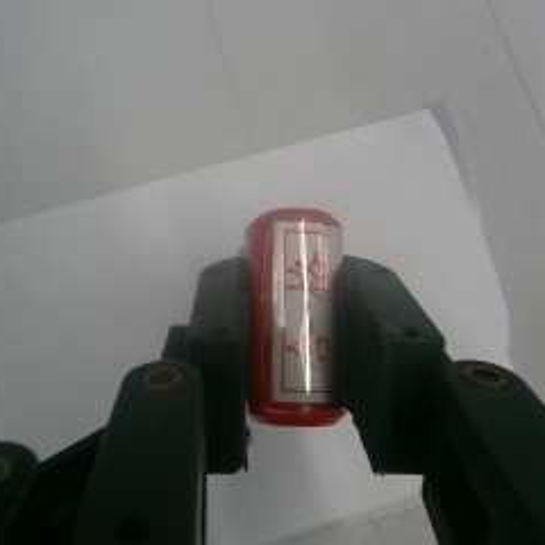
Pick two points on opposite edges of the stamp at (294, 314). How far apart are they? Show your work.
Real size ≈ 4.2 cm
Edges: (294, 210), (294, 425)
Size in pixels = 425 - 210 = 215 px
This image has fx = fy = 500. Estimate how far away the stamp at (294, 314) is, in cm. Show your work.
Depth = focal length · real size / size in pixels = 500 · 4.2 / 215 = 9.8 cm
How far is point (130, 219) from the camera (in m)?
0.14
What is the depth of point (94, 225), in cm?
14.5
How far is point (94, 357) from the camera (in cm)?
13.8
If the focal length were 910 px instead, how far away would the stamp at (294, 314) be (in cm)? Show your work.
Depth = focal length · real size / size in pixels = 910 · 4.2 / 215 = 17.8 cm
